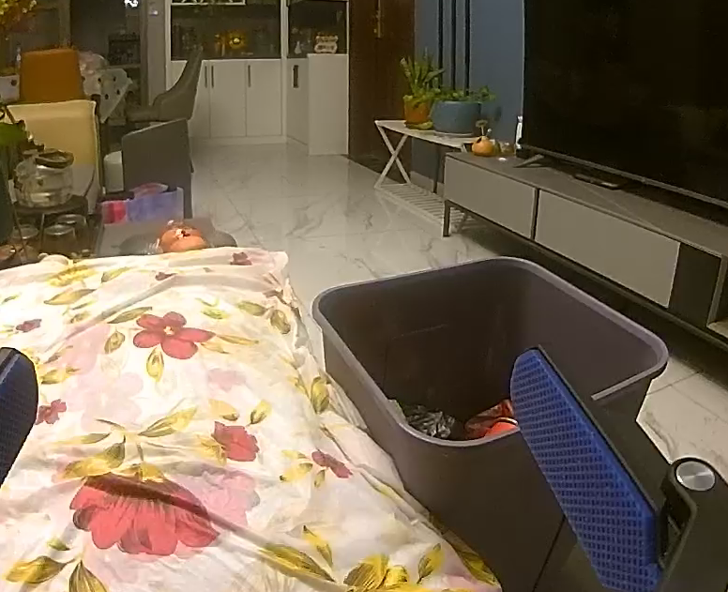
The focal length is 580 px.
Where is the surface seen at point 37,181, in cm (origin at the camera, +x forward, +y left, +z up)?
(103.0, 66.2, 21.8)

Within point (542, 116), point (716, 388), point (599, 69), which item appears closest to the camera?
point (716, 388)

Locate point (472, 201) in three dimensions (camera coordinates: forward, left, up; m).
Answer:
(2.388, -0.459, 0.385)

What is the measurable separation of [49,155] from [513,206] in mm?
1614

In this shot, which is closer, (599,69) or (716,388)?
(716,388)

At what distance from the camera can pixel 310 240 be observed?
101.94 inches

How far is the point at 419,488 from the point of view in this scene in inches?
12.88

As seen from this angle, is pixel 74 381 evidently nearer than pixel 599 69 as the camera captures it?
Yes

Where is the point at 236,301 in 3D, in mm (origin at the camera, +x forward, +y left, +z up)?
(530, 117, -6)

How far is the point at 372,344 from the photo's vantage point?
532 millimetres

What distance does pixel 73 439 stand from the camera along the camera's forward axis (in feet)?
1.034

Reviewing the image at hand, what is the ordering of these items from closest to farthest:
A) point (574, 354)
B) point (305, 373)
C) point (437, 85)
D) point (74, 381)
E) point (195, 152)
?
point (74, 381)
point (305, 373)
point (574, 354)
point (437, 85)
point (195, 152)

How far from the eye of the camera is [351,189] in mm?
3452

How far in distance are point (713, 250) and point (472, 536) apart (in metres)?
1.306

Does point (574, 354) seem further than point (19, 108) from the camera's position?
No

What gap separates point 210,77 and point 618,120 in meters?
3.837

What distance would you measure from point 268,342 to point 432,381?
0.585ft

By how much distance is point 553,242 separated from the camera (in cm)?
193.5

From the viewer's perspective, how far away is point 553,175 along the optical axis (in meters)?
2.123

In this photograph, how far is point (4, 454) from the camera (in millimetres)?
90

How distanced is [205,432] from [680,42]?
181.7cm

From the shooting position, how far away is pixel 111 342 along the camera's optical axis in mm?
415

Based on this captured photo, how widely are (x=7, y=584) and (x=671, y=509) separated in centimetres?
28.2
